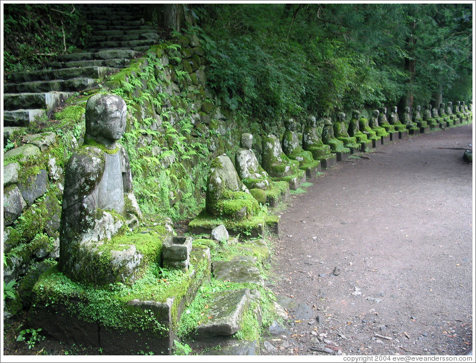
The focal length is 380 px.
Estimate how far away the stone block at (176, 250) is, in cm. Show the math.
Edge pixels: (176, 235), (176, 268)
True size ≈ 29.6 cm
Apparent size = 268 - 235 = 33 px
Distance = focal length * true size / apparent size = 380 * 29.6 / 33 = 340.8 cm
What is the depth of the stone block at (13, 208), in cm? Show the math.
Edge pixels: (12, 185), (12, 222)
True size ≈ 36.6 cm
Apparent size = 222 - 185 = 37 px
Distance = focal length * true size / apparent size = 380 * 36.6 / 37 = 375.9 cm
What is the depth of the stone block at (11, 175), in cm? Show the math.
Edge pixels: (11, 162), (11, 183)
True size ≈ 20.6 cm
Apparent size = 183 - 162 = 21 px
Distance = focal length * true size / apparent size = 380 * 20.6 / 21 = 372.8 cm
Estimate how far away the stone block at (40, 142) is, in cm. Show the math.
Edge pixels: (24, 140), (56, 135)
True size ≈ 37.2 cm
Apparent size = sqrt((56 - 24)^2 + (140 - 135)^2) = 32 px
Distance = focal length * true size / apparent size = 380 * 37.2 / 32 = 441.8 cm
